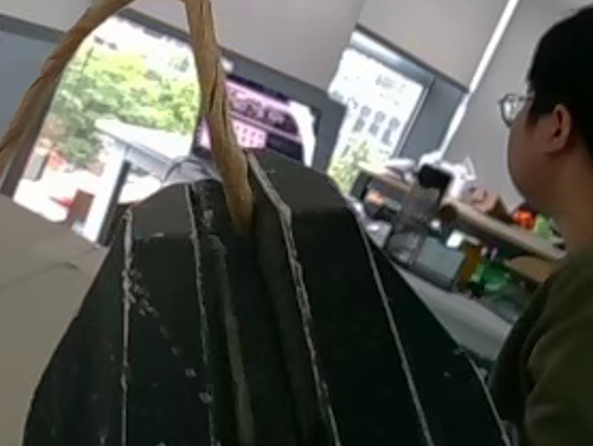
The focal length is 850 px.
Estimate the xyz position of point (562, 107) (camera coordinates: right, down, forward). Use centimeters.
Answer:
(26.2, -11.8, 89.9)

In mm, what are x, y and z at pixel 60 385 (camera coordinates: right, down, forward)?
(-18, 12, 64)

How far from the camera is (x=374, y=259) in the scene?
74 millimetres

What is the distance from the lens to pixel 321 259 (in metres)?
0.071

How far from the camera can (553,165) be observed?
3.000ft

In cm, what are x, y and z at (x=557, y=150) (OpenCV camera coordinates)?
(25.9, -7.6, 90.8)

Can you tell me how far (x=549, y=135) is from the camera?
90.9cm

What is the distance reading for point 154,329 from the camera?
65mm

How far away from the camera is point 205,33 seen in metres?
0.086

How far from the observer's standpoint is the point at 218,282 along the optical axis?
0.233ft

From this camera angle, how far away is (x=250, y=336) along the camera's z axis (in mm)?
67

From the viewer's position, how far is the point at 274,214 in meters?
0.075
